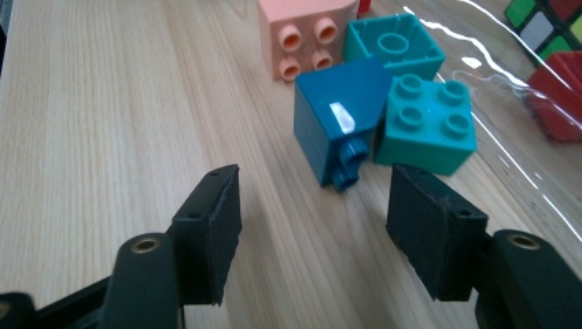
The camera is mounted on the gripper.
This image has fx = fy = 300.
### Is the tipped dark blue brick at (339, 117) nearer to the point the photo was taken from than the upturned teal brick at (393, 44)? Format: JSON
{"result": true}

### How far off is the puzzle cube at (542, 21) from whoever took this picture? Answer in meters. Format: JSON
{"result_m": 0.143}

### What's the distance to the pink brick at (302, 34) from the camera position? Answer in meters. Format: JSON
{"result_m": 0.125}

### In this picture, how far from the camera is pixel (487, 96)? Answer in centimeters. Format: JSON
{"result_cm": 13.9}

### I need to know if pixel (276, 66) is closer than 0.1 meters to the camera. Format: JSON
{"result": false}

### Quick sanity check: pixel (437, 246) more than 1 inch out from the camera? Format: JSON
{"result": true}

